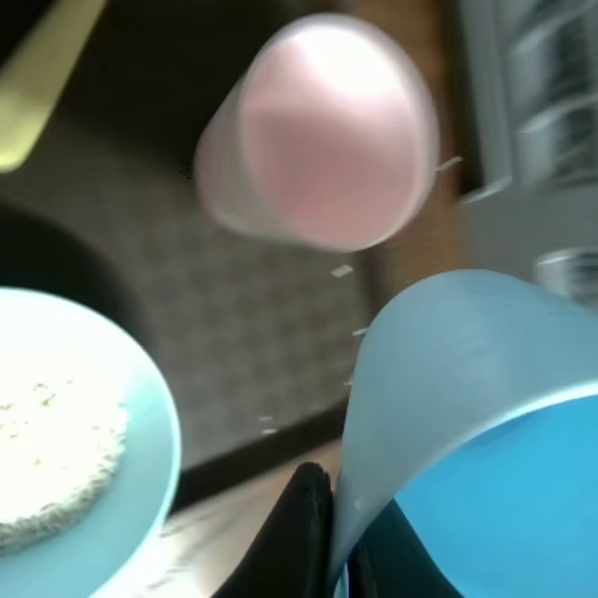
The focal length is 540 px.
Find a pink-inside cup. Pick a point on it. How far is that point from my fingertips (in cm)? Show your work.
Where the fingertips would meet: at (324, 490), depth ≈ 9.5 cm
Pink-inside cup: at (319, 142), depth ≈ 20.2 cm
Ahead = object depth − fingertip depth = 20.2 − 9.5 = 10.7 cm
Right of the fingertips ≈ -0.3 cm
Down from the fingertips ≈ -9.3 cm
Straight-line distance = √(ahead² + right² + down²) = √(10.7² + (-0.3)² + (-9.3)²) = 14.2 cm
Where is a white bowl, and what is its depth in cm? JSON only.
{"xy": [90, 562], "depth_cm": 20.1}
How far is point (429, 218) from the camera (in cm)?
31.8
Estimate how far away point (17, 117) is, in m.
0.201
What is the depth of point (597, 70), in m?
0.240
